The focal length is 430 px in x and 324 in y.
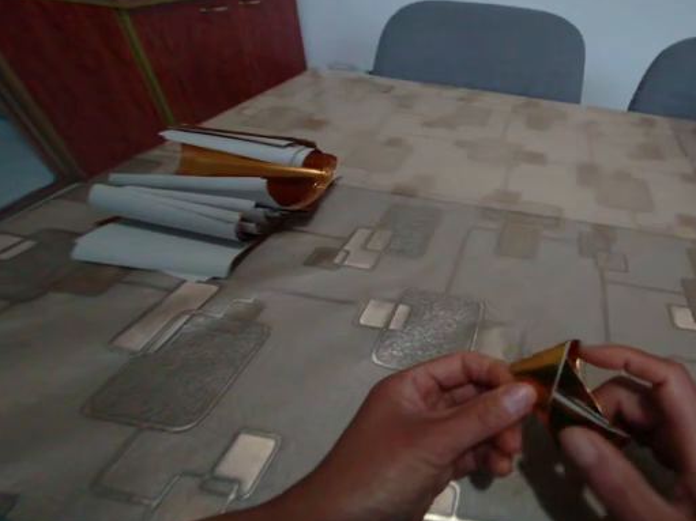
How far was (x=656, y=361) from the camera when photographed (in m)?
0.184

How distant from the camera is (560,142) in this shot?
519mm

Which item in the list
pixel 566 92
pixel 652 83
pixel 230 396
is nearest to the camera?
pixel 230 396

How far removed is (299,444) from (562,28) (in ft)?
2.726

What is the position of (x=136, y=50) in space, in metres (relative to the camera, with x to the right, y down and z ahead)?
(-0.517, -0.684, 1.130)

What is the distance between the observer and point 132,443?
313mm

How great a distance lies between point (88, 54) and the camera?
119.8cm

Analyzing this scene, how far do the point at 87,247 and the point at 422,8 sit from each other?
26.13 inches

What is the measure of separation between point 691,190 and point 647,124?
22.4cm

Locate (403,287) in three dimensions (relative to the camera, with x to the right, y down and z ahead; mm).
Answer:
(45, 28, 365)

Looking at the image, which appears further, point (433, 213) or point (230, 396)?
point (433, 213)

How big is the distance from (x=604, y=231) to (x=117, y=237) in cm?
42.3

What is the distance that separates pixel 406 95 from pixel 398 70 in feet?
0.416

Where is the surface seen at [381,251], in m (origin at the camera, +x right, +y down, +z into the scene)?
(0.029, -0.010, 0.396)

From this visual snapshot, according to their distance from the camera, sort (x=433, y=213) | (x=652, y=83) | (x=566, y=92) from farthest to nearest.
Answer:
1. (x=566, y=92)
2. (x=652, y=83)
3. (x=433, y=213)

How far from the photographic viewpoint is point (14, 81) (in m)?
1.391

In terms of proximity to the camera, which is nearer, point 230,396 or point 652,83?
point 230,396

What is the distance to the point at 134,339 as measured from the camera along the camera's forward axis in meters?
0.363

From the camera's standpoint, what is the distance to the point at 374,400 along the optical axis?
0.817 feet

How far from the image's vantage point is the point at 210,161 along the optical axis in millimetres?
460

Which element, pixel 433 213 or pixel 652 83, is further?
pixel 652 83

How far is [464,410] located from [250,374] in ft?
0.504

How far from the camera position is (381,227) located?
16.52 inches
